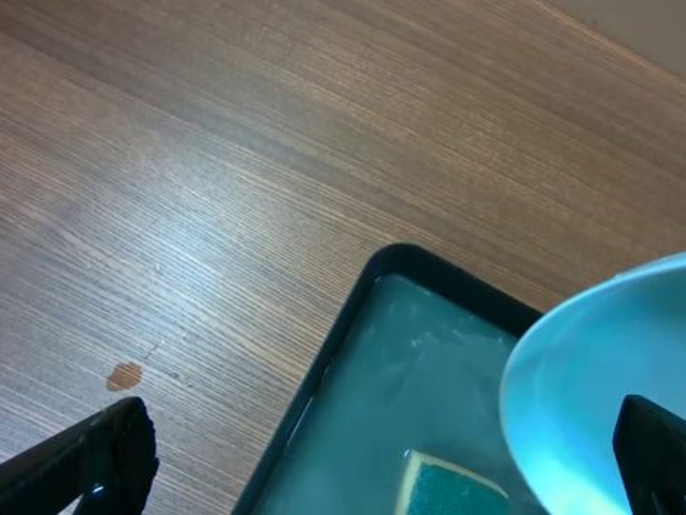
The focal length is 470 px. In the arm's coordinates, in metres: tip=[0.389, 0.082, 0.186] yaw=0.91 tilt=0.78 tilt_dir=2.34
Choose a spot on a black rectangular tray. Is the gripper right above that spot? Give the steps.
Black rectangular tray: pixel (405, 259)
Where the gripper would land: (337, 414)
Gap right in the picture ≈ 0.037 m
Gap up in the picture ≈ 0.092 m
Picture right, in the arm's axes = (cos(yaw), sin(yaw)) = (cos(0.91), sin(0.91)) = (0.614, 0.790)
Picture up, in the arm's axes = (-sin(yaw), cos(yaw)) = (-0.790, 0.614)
Move = gap right * picture right + gap up * picture up = 0.037 * (0.614, 0.790) + 0.092 * (-0.790, 0.614) = (-0.050, 0.086) m
Goal = tip + move = (0.389, 0.082) + (-0.050, 0.086) = (0.339, 0.168) m
Distance to move = sqrt((-0.050)^2 + 0.086^2) = 0.099 m
Lined up (within 0.02 m)? 0.099 >= 0.02, so no
